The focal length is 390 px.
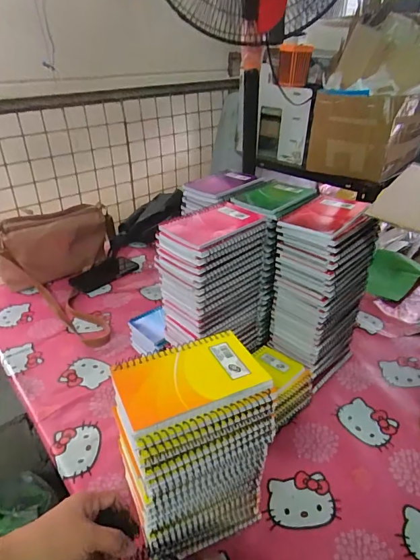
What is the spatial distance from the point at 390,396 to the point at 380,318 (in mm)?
223

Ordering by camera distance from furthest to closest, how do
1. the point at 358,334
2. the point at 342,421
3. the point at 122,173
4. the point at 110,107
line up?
the point at 122,173 > the point at 110,107 > the point at 358,334 > the point at 342,421

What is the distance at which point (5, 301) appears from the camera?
2.877 feet

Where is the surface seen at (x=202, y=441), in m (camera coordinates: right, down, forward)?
(-0.006, 0.141, 0.339)

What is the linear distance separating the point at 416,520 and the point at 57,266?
2.670 ft

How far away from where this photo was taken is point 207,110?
49.80 inches

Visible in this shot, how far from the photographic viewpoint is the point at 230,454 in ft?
1.192

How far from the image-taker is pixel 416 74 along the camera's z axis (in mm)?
1028

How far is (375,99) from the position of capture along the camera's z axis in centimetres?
96.7

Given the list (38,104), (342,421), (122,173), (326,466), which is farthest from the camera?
(122,173)

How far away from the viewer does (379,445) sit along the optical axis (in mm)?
554

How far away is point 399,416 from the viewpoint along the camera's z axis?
59.2 cm

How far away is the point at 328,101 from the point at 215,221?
682 millimetres

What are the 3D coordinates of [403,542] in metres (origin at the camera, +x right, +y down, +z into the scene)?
(0.221, 0.300, 0.443)

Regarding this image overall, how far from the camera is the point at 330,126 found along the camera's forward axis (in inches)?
41.36

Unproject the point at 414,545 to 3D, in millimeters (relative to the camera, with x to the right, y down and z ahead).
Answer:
(232, 301, 440)

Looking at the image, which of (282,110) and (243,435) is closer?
(243,435)

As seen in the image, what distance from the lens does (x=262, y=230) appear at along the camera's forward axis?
1.798ft

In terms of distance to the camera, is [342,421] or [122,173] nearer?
[342,421]

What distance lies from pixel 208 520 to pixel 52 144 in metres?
0.881

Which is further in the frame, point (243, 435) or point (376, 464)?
point (376, 464)

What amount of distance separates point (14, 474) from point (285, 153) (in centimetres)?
124.4

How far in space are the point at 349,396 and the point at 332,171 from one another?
26.98 inches
